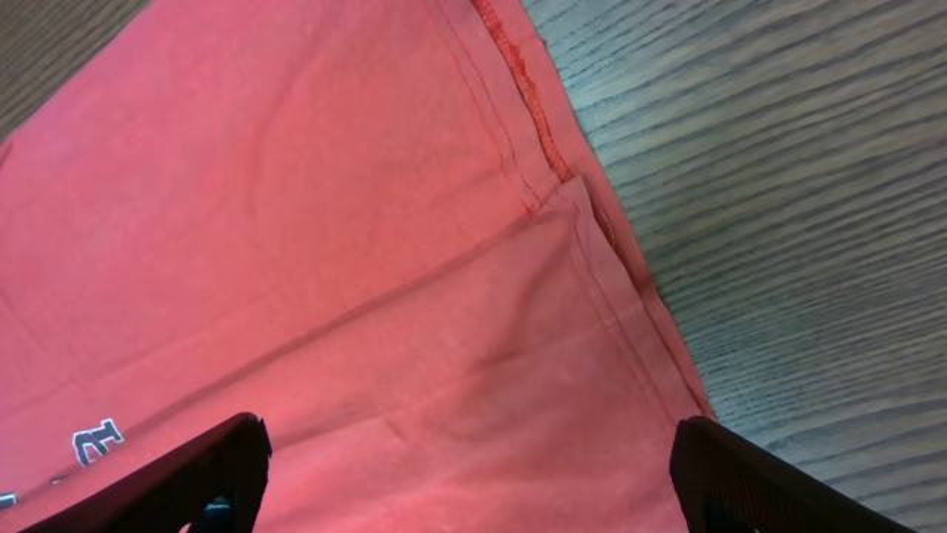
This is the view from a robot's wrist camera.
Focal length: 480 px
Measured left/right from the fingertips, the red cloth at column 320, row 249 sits eight centimetres left.
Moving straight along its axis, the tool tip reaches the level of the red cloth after sixteen centimetres.
